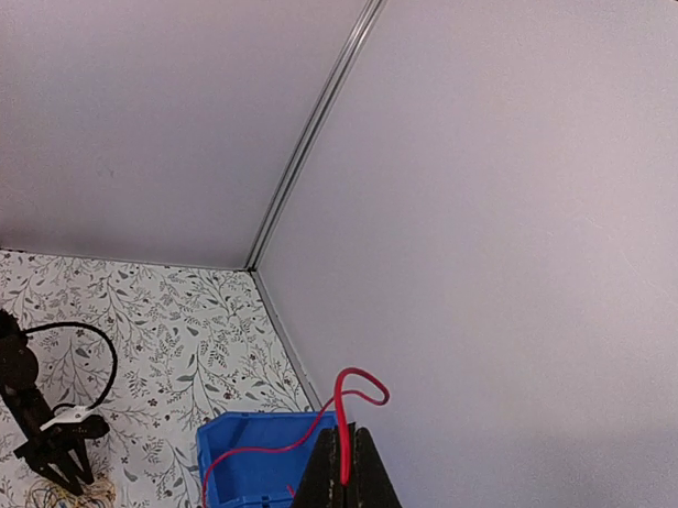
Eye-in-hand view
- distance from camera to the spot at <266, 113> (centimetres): 83
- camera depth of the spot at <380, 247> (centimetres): 68
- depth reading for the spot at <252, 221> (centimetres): 101
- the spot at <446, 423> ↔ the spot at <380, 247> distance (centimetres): 33
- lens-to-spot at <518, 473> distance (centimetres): 42
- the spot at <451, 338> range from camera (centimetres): 54
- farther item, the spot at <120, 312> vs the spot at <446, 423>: spot at <120, 312>
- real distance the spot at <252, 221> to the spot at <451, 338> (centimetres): 65
